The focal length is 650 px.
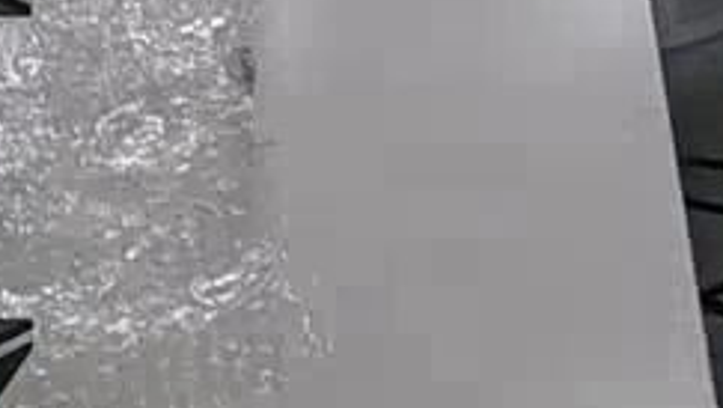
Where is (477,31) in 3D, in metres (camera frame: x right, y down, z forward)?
(0.070, -0.105, 0.394)

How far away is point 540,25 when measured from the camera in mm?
415

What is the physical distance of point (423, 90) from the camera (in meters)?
0.376

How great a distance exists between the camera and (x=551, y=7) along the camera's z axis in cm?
42.0

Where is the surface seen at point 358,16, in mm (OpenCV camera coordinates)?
(-2, -105, 358)

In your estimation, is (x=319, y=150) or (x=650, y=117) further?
(x=650, y=117)

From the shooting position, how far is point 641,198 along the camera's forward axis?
0.450 metres

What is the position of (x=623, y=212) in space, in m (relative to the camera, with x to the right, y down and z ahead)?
(0.172, 0.005, 0.443)

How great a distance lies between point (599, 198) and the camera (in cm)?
43.5

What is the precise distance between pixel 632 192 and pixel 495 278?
0.410 ft

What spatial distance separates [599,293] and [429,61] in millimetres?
189

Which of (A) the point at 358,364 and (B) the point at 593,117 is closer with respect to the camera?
(A) the point at 358,364

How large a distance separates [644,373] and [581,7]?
246 millimetres

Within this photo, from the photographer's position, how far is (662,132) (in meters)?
0.458

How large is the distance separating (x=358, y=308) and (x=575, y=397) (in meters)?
0.166

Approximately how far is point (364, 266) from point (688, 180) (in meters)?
1.668

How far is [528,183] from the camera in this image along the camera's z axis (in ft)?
1.338

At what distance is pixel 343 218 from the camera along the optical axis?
1.150 feet

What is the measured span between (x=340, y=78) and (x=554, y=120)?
15.0 cm

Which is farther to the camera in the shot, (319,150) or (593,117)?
(593,117)

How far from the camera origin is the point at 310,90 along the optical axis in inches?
13.54
